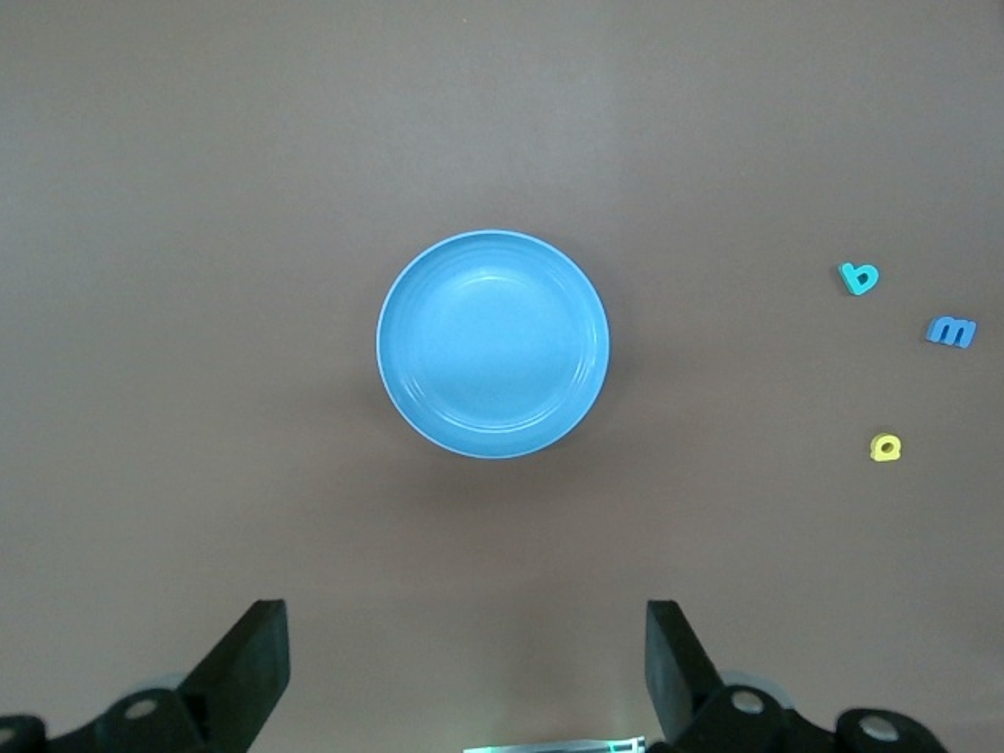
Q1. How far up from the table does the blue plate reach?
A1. About 0.020 m.

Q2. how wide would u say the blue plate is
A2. About 0.196 m.

